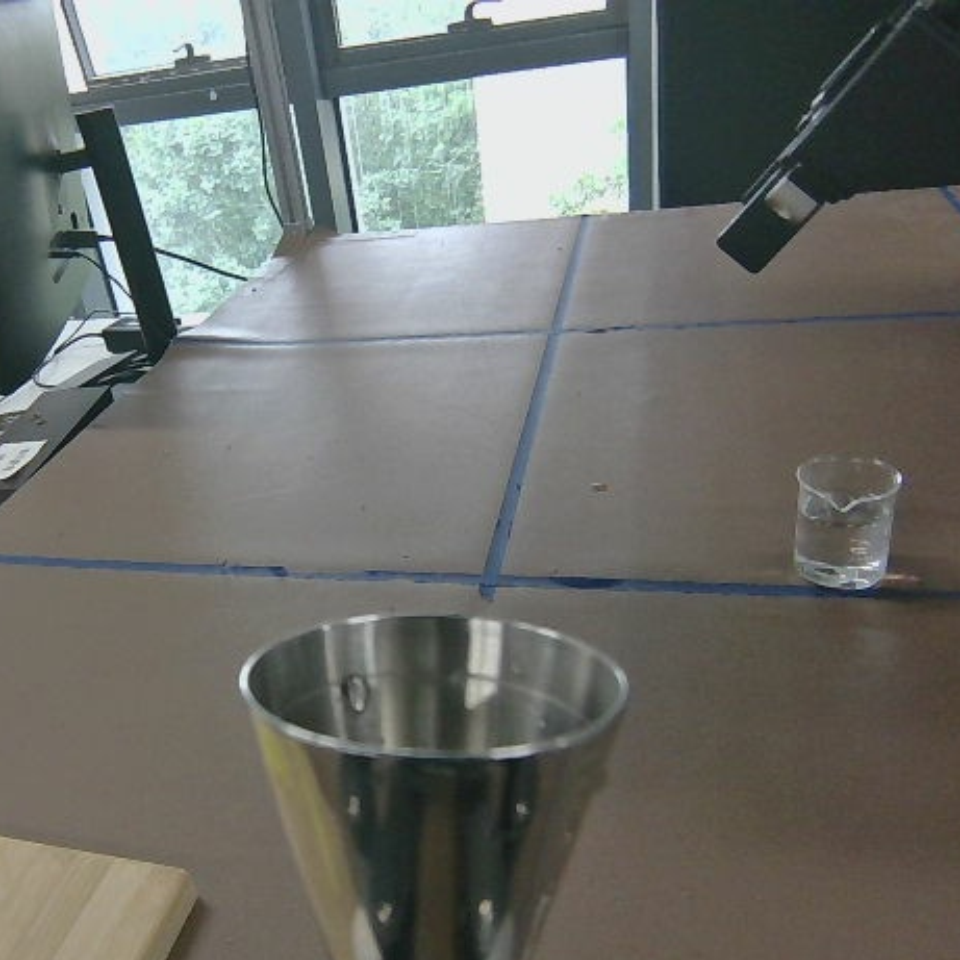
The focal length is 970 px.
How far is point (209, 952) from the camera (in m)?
0.388
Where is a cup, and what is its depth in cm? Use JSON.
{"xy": [844, 498], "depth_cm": 51.6}
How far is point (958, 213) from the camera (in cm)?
101.6
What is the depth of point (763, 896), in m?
0.371
